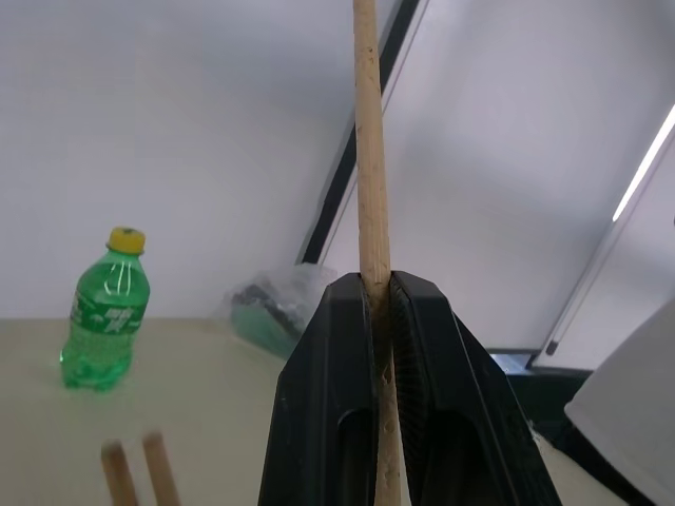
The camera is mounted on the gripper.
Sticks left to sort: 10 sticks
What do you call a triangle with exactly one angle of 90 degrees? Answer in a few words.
A right triangle
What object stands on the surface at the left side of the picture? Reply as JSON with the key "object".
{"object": "bottle"}
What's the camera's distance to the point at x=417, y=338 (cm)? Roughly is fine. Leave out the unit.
7
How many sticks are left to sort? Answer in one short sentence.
There are 10 sticks left to sort.
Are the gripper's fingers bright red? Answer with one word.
No
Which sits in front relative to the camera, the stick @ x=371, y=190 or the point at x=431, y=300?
point at x=431, y=300
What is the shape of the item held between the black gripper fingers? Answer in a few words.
Long, thin and straight
